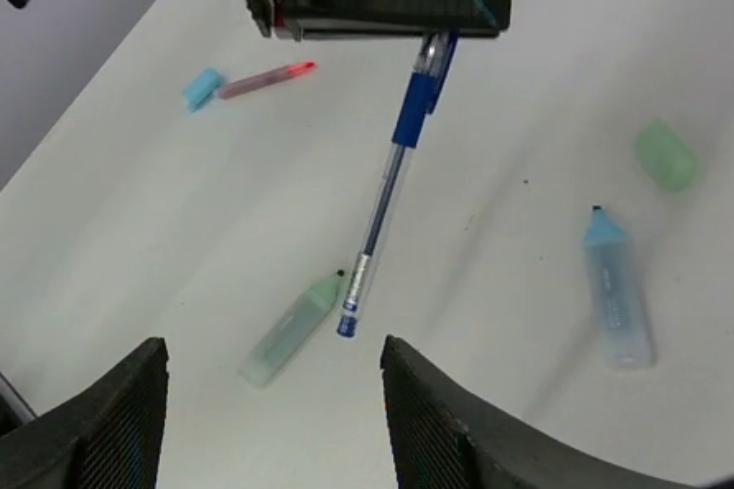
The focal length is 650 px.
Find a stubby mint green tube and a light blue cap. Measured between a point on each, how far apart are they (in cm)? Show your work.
Stubby mint green tube: at (308, 312), depth ≈ 45.0 cm
Light blue cap: at (209, 81), depth ≈ 62.8 cm
Gap in the image plane ≈ 23.0 cm
Depth gap = 62.8 - 45.0 = 17.8 cm
Total distance = sqrt(gap in the image plane^2 + depth gap^2) = sqrt(23.0^2 + 17.8^2) = 29.1 cm
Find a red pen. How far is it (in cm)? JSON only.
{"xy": [278, 74], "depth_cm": 59.2}
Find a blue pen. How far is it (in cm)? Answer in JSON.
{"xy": [440, 45], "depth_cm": 25.2}
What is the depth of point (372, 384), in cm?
41.2
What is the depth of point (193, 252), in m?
0.54
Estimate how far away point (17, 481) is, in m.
0.07
